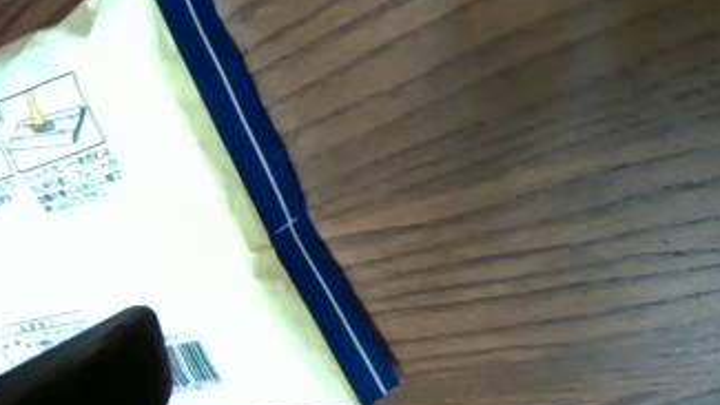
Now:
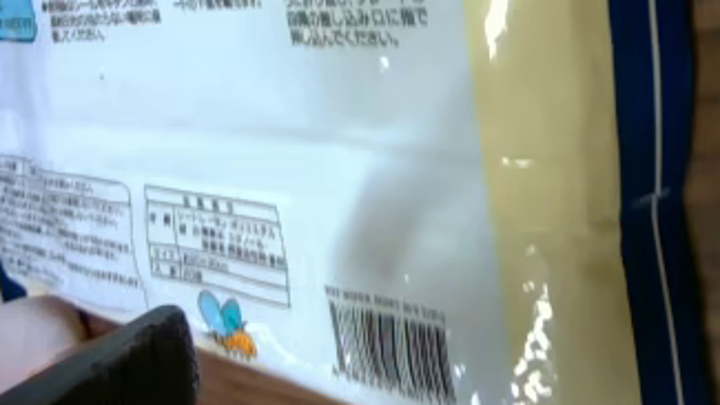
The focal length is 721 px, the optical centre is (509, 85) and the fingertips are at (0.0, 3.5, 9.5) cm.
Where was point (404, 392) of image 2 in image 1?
[192, 388]
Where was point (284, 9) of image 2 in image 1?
[34, 196]
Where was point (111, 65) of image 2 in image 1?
out of view
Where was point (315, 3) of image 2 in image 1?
[53, 186]
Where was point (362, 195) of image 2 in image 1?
[119, 283]
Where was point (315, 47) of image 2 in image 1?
[62, 210]
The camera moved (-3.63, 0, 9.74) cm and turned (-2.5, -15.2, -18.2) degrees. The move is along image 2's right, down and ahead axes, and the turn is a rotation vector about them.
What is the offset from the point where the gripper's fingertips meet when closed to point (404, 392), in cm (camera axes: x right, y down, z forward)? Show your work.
Same point in image 1: (192, 388)
Lens distortion: small
With the camera's turn undone = (192, 388) rotated by (2.5, 15.2, 18.2) degrees = (337, 254)
Parallax in y = 254 - 392 = -138 px
Pixels from centre = 254 - 85 = 169 px
Depth = (focal length × move down - pixels from centre × move ahead) / parallax = (721 × 0 - 169 × 9.74) / (-138) = (0 - 1646.06) / (-138) = -1646.06 / (-138) = 11.9 cm
Right of the camera = (x - centre x) × depth / focal length = (404 - 509) × 11.9 / 721 = -1.7 cm
Down from the camera = (y - centre y) × depth / focal length = (392 - 85) × 11.9 / 721 = 5.1 cm
Offset = (right, down, depth) - fingertips = (-1.7, 5.1, 11.9) - (0.0, 3.5, 9.5) = (-1.7, 1.6, 2.4) cm
Is that point where the fingertips would close? no
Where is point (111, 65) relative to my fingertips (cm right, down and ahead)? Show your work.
Same point in image 1: out of view, so can't triangulate
Estimated depth ≈ 14.7 cm
Right of the camera = (x - centre x) × depth / focal length = (111 - 509) × 14.7 / 721 = -8.1 cm
Down from the camera = (y - centre y) × depth / focal length = (65 - 85) × 14.7 / 721 = -0.4 cm
Offset = (right, down, depth) - fingertips = (-8.1, -0.4, 14.7) - (0.0, 3.5, 9.5) = (-8.1, -3.9, 5.2) cm
Is that point where the fingertips would close? no
